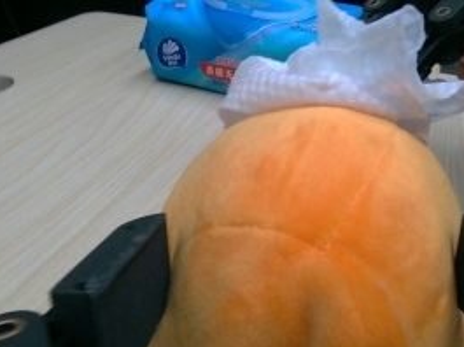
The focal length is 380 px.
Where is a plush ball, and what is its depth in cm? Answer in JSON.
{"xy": [312, 328], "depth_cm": 7.4}
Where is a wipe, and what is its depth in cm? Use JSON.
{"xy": [351, 72], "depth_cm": 11.5}
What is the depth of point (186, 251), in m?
0.086
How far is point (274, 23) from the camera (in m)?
0.317
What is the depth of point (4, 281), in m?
0.202
